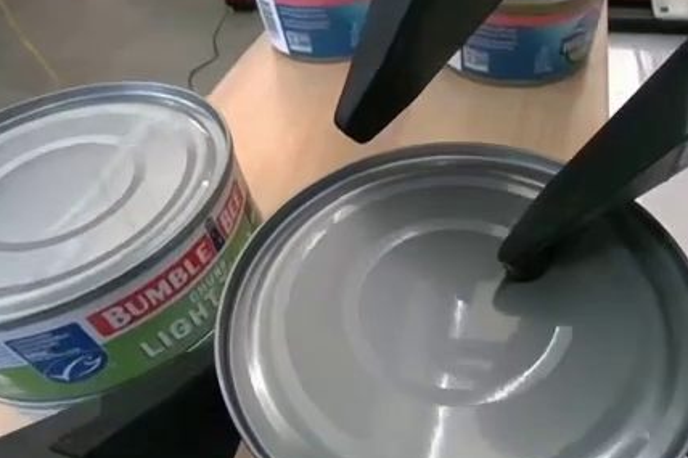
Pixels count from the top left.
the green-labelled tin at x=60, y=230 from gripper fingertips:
92 millimetres
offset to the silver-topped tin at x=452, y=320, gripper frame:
left 2 millimetres / up 11 millimetres / back 8 millimetres
